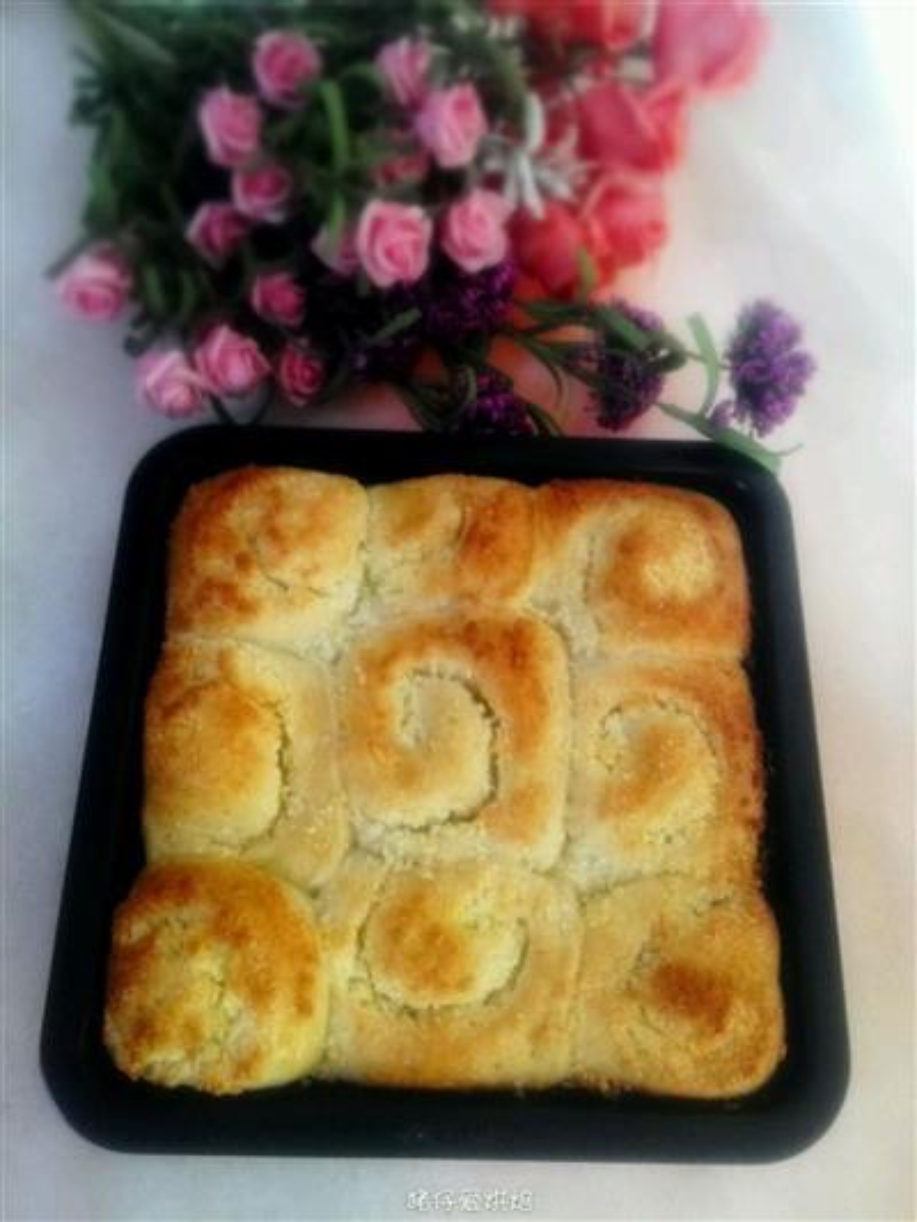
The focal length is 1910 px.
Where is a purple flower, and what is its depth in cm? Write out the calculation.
Pixel: (766, 367)
Opposite edges: (759, 436), (771, 303)
Apparent size = sqrt((771 - 759)^2 + (436 - 303)^2) = 134 px
Actual size: about 4.4 cm
Distance = focal length * actual size / apparent size = 1910 * 4.4 / 134 = 62.7 cm
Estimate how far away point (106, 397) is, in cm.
67.0
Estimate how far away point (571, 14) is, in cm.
50.1
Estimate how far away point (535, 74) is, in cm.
50.5
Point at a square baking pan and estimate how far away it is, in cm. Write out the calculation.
Pixel: (482, 1108)
Opposite edges: (76, 819), (826, 881)
Apparent size = sqrt((826 - 76)^2 + (881 - 819)^2) = 753 px
Actual size: about 22.4 cm
Distance = focal length * actual size / apparent size = 1910 * 22.4 / 753 = 56.8 cm
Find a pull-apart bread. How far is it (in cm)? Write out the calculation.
Pixel: (450, 794)
Opposite edges: (147, 799), (762, 789)
Apparent size = sqrt((762 - 147)^2 + (799 - 789)^2) = 615 px
Actual size: about 18.5 cm
Distance = focal length * actual size / apparent size = 1910 * 18.5 / 615 = 57.5 cm
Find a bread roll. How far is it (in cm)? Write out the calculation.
Pixel: (244, 760)
Opposite edges: (186, 640), (306, 886)
Apparent size = sqrt((306 - 186)^2 + (886 - 640)^2) = 274 px
Actual size: about 8.3 cm
Distance = focal length * actual size / apparent size = 1910 * 8.3 / 274 = 57.9 cm
